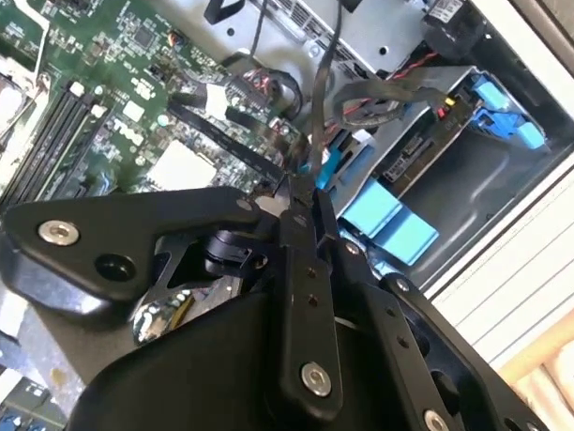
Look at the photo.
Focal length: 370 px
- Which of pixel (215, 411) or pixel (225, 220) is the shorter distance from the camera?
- Pixel (215, 411), I think.
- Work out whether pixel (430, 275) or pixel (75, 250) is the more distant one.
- Pixel (430, 275) lies farther out.
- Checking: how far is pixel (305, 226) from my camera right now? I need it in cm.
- It's about 11.8 centimetres away.
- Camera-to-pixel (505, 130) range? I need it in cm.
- Estimated at 21.4 centimetres.
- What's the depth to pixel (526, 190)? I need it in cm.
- The camera is 19.6 centimetres from pixel (526, 190).
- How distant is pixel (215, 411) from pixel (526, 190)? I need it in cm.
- approx 20.1 centimetres
